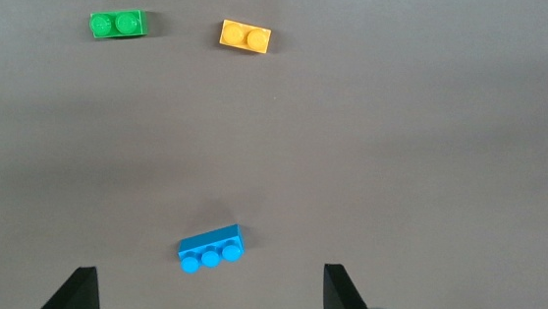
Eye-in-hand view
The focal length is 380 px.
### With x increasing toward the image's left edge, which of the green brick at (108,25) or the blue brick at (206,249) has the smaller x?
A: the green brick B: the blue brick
B

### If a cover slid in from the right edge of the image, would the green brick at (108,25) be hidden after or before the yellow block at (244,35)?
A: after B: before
A

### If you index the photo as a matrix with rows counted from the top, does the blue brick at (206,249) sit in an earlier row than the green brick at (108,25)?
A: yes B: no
B

